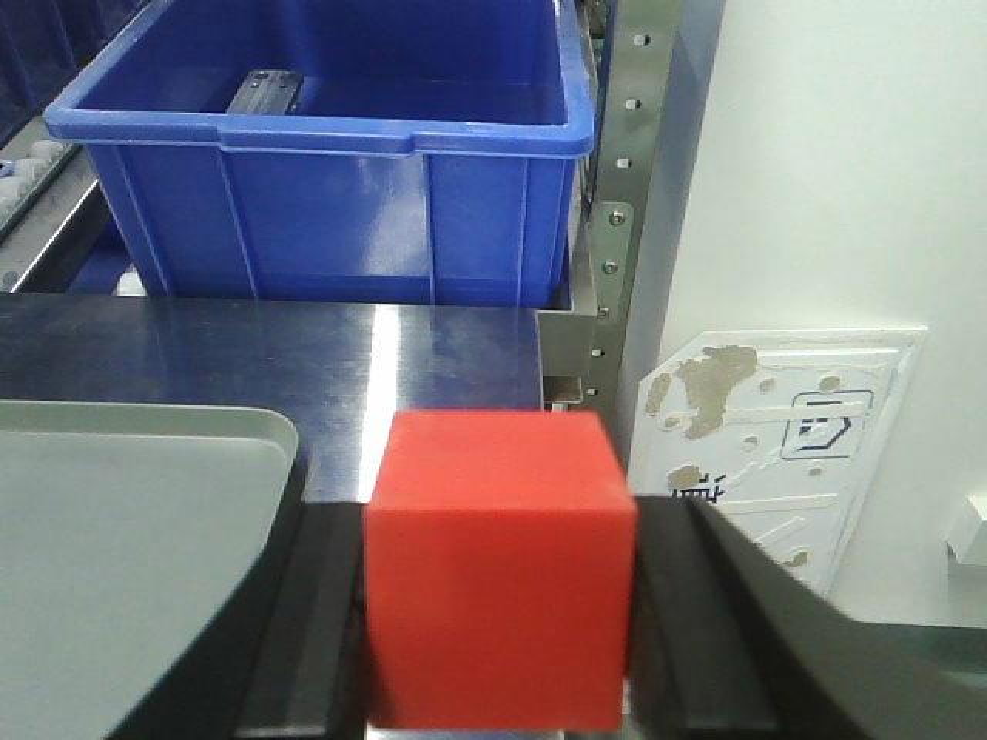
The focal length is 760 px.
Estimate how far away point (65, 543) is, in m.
0.368
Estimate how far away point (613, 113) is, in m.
0.628
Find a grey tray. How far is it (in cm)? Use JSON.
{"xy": [139, 509], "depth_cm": 38.7}
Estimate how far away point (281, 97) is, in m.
0.781
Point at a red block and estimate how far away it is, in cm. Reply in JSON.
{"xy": [501, 515], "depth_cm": 8.4}
